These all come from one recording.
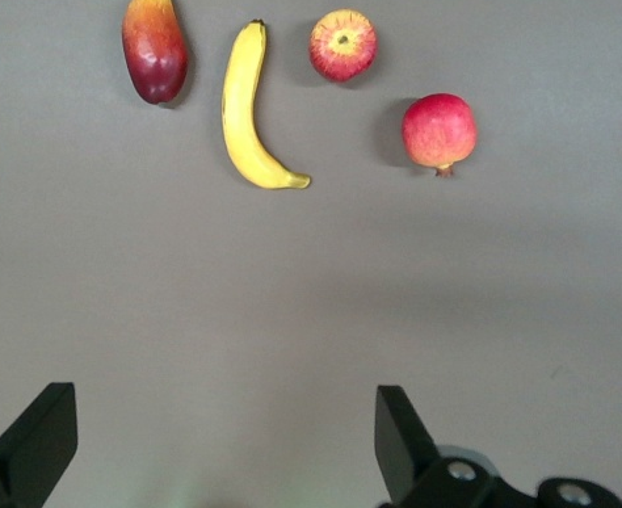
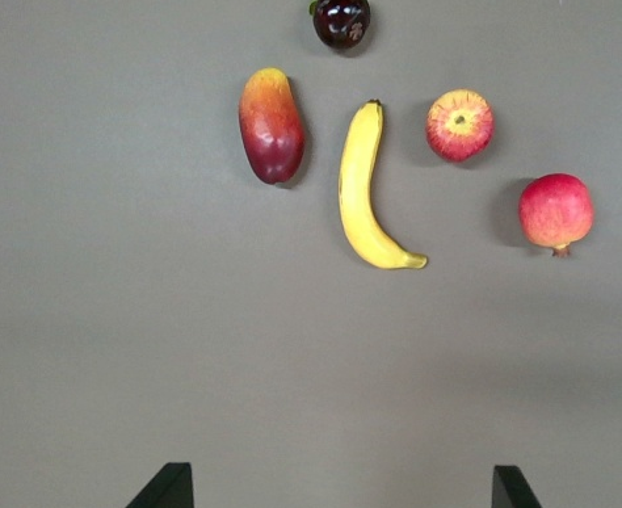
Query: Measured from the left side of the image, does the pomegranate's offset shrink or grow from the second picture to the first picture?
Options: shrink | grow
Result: shrink
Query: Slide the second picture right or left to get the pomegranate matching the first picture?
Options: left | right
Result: left
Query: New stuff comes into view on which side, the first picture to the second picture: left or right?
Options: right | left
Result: left
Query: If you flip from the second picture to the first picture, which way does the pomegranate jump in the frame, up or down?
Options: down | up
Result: up
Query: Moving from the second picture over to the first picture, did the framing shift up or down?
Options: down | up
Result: down
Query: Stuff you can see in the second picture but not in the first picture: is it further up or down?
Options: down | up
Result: up
